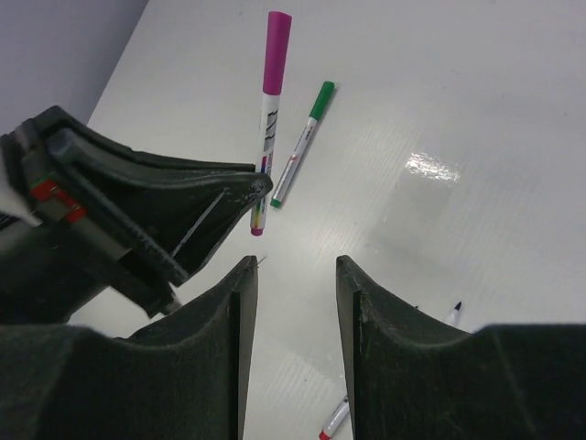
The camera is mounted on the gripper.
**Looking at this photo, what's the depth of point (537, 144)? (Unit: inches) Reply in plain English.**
The distance from the camera to point (537, 144) is 10.8 in.

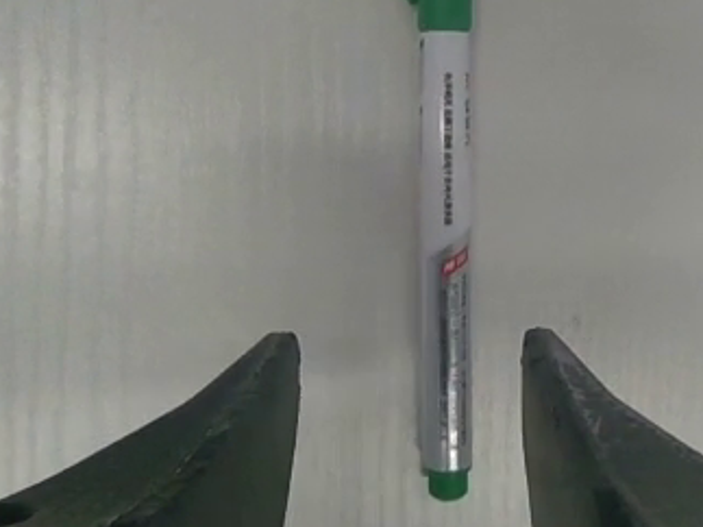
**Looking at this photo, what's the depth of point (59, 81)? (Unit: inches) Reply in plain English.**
The distance from the camera to point (59, 81) is 6.7 in.

